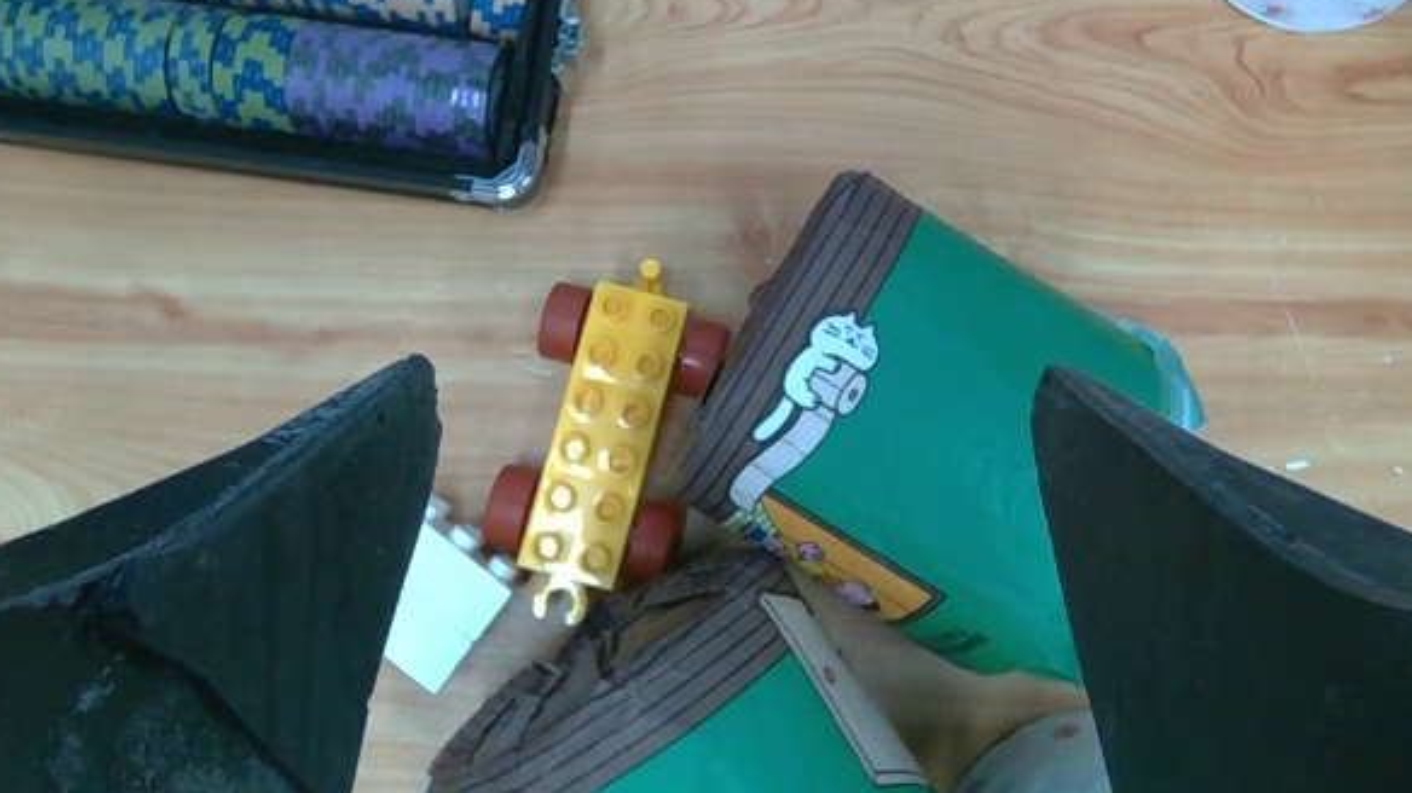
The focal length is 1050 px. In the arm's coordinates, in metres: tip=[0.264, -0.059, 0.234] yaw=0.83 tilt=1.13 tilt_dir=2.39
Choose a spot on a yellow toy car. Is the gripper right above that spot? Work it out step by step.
Yellow toy car: at (608, 448)
Going straight down, the gripper lands at: (721, 447)
Gap right in the picture ≈ -0.035 m
Gap up in the picture ≈ 0.003 m
Picture right, in the arm's axes = (cos(yaw), sin(yaw)) = (cos(0.83), sin(0.83)) = (0.675, 0.738)
Picture up, in the arm's axes = (-sin(yaw), cos(yaw)) = (-0.738, 0.675)
Move = gap right * picture right + gap up * picture up = -0.035 * (0.675, 0.738) + 0.003 * (-0.738, 0.675) = (-0.026, -0.024) m
New position = tip + move = (0.264, -0.059) + (-0.026, -0.024) = (0.238, -0.083) m
Length of the move = sqrt((-0.026)^2 + (-0.024)^2) = 0.035 m
Lined up (within 0.02 m)? 0.035 >= 0.02, so no
